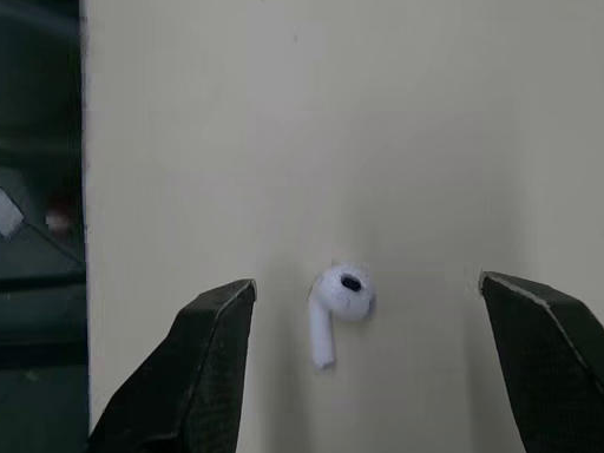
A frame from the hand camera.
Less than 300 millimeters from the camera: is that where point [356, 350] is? yes
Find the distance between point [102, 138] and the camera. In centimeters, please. 14.3
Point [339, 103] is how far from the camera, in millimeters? 139
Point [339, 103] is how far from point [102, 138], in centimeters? 7.2
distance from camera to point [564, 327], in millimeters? 67
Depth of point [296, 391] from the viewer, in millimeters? 138
